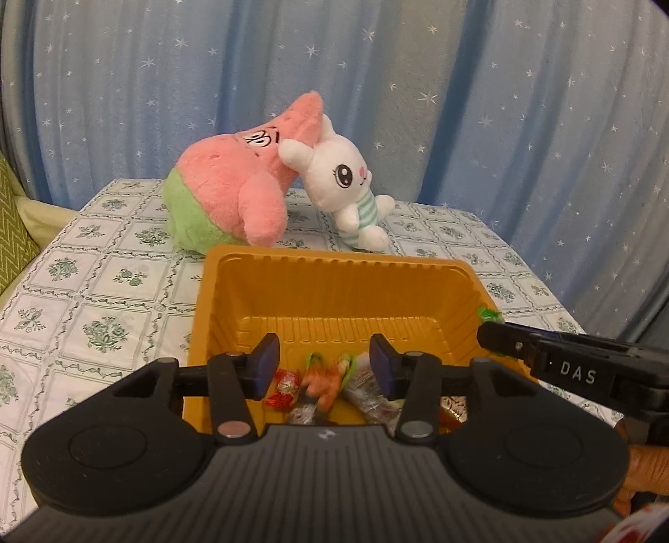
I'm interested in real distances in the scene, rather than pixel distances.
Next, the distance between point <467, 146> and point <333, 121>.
Just about 31.4 centimetres.
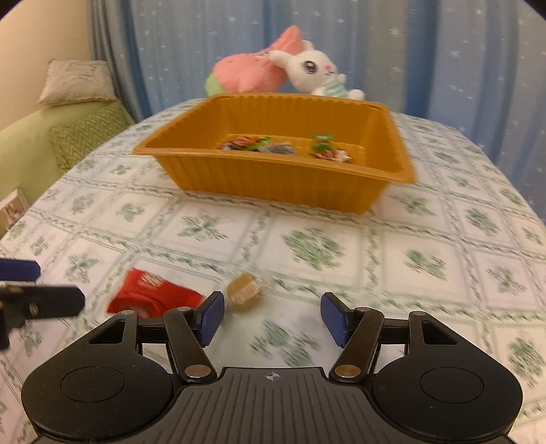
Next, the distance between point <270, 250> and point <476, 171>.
Just about 38.7 centimetres.
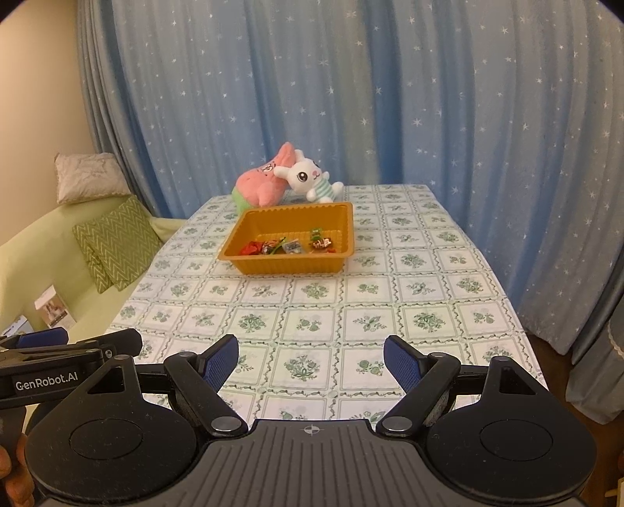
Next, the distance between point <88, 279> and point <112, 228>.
Just about 30.2 centimetres.
